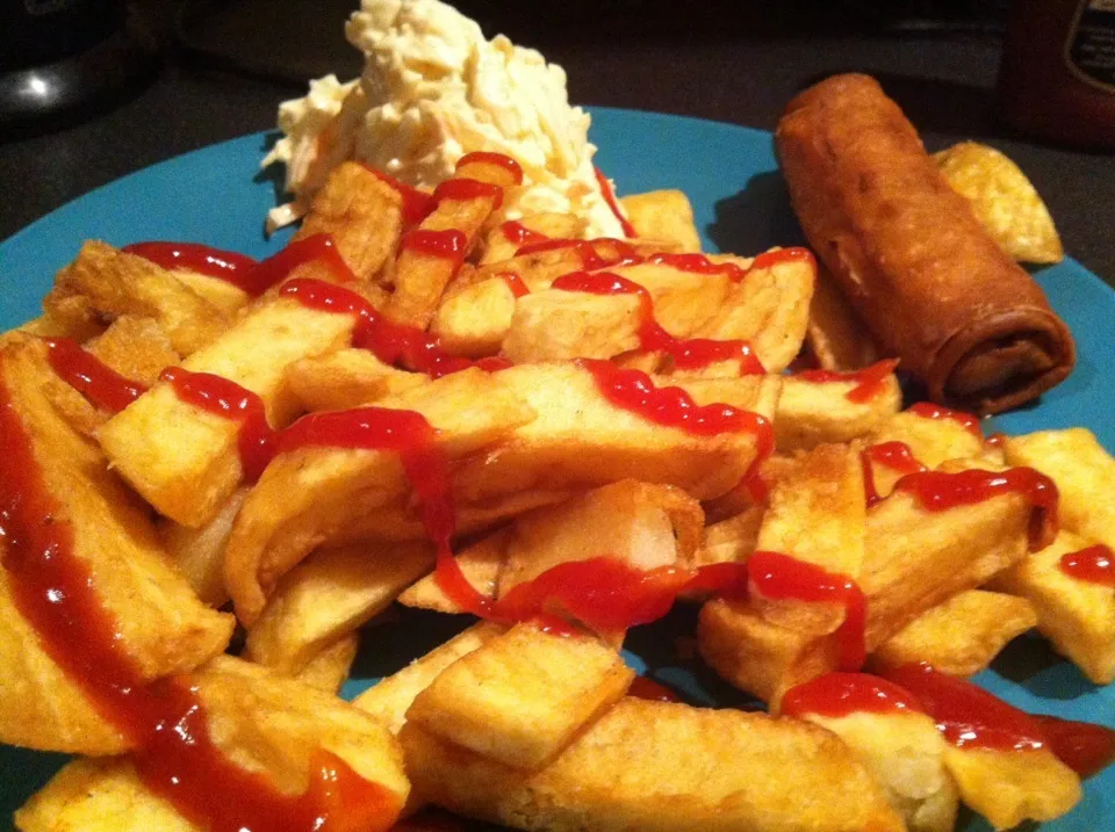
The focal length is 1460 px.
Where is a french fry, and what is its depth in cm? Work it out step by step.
Pixel: (664, 778)
Endpoints: (410, 771), (873, 781)
Span in the image = sqrt((873 - 410)^2 + (781 - 771)^2) = 463 px
Physical span: about 7.8 cm
Distance = focal length * physical span / span in the image = 1460 * 7.8 / 463 = 24.6 cm
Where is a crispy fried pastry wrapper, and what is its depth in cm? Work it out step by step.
Pixel: (916, 252)
Endpoints: (798, 96), (1028, 400)
Span in the image = sqrt((1028 - 798)^2 + (400 - 96)^2) = 381 px
Physical span: about 9.0 cm
Distance = focal length * physical span / span in the image = 1460 * 9.0 / 381 = 34.5 cm
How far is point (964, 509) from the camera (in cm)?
27.8
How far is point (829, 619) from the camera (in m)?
0.264
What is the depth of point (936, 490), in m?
0.283
